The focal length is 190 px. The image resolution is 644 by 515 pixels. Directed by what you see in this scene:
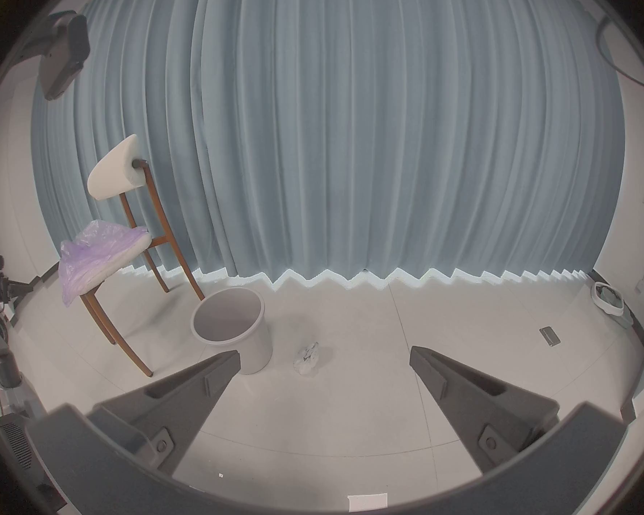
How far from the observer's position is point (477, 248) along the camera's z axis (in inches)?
30.58

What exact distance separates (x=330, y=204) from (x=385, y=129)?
376mm

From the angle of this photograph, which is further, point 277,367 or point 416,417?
point 277,367

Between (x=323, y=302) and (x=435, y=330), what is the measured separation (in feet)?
1.578

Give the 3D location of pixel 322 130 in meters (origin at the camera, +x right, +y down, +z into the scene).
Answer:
(-0.001, -0.492, 0.647)

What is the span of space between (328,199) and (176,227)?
83.5cm

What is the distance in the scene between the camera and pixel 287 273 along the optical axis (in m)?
1.007

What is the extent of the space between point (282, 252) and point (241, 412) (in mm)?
684

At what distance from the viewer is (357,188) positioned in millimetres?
697

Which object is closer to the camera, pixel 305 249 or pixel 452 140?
pixel 452 140

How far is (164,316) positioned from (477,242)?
1.620 meters

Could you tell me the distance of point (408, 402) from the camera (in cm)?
43.5

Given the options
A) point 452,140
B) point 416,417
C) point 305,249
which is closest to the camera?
point 416,417

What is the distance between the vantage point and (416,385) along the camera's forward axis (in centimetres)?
47.5

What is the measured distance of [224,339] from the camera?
1.913 ft

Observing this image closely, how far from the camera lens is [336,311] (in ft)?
2.529

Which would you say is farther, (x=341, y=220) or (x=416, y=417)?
(x=341, y=220)

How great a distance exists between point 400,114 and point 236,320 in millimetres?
945

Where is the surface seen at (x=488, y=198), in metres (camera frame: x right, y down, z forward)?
(0.737, -0.267, 0.637)

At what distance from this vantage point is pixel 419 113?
0.535m

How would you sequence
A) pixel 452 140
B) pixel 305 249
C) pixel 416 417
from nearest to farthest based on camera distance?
pixel 416 417
pixel 452 140
pixel 305 249

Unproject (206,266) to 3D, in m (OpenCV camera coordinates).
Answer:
(-0.668, 0.052, 0.982)

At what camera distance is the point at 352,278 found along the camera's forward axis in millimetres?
932
